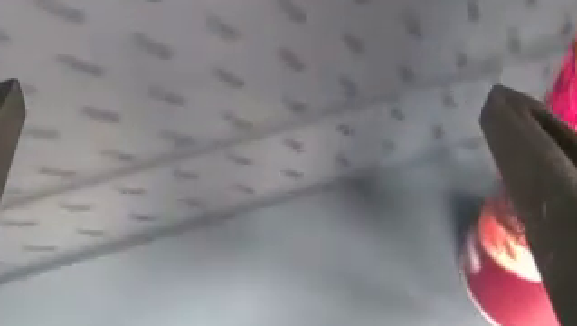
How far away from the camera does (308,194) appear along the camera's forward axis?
0.956 feet

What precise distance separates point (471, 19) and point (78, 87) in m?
0.15

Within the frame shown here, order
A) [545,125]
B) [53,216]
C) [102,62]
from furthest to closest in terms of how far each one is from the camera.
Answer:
[53,216]
[102,62]
[545,125]

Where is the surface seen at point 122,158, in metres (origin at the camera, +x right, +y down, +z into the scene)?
(-0.068, -0.002, 0.232)

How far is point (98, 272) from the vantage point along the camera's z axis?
26.4cm

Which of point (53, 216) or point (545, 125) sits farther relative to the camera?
point (53, 216)

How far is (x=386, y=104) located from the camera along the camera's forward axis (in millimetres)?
265

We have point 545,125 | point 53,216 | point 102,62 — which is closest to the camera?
point 545,125

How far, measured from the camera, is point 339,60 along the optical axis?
23.4 centimetres

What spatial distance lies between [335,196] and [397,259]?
0.135 ft

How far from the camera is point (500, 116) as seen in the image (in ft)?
0.41

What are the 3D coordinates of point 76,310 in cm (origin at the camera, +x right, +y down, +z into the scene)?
(-9.4, 6.6, 25.3)

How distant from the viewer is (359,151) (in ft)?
0.94

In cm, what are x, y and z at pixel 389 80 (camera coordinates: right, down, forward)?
(4.1, -3.5, 25.4)

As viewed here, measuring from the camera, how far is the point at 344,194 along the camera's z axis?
0.958 ft

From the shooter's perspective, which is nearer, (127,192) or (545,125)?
(545,125)

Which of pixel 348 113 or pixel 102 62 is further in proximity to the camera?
pixel 348 113

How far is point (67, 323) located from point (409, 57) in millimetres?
185

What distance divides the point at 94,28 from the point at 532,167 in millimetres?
131

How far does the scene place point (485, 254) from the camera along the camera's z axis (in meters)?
0.24

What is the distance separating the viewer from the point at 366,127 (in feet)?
0.90

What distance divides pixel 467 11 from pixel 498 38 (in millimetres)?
28

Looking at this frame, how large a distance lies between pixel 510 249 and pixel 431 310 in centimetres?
5.0
